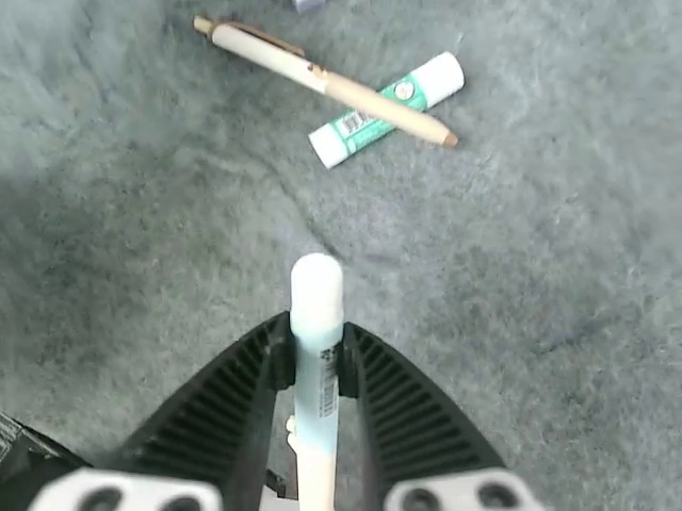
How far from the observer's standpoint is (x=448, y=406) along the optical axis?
0.098 m

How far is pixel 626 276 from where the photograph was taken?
26.4 cm

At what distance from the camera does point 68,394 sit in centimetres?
25.5

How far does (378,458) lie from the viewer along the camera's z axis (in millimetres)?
87

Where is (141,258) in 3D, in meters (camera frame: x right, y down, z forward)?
(-0.110, 0.001, 0.254)

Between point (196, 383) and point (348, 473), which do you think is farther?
point (348, 473)

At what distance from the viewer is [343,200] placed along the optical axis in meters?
0.256

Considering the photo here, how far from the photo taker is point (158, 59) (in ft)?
0.814

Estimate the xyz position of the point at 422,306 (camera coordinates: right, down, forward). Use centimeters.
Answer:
(3.9, 2.7, 26.0)

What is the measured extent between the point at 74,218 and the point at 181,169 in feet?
0.201

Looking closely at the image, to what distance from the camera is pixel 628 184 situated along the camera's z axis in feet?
0.858

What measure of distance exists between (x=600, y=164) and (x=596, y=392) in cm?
12.5

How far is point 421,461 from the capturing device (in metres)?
0.085

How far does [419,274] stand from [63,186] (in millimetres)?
192

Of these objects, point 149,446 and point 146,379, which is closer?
point 149,446

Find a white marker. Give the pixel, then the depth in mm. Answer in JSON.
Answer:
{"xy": [317, 309], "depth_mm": 120}

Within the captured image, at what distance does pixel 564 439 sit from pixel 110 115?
11.73 inches

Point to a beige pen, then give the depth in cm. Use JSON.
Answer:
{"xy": [321, 78], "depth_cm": 23.2}
